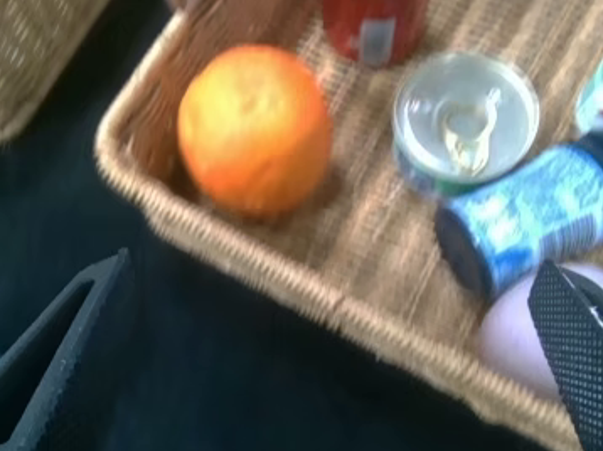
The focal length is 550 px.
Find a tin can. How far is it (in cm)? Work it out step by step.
Position in the image: (373, 21)
Edges: (325, 30), (423, 30)
Span in the image = 423 - 325 = 98 px
Physical span: about 5.0 cm
Distance = focal length * physical span / span in the image = 550 * 5.0 / 98 = 28.1 cm
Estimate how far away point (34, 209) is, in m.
0.31
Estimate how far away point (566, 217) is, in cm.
23.2
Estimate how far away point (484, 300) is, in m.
0.25
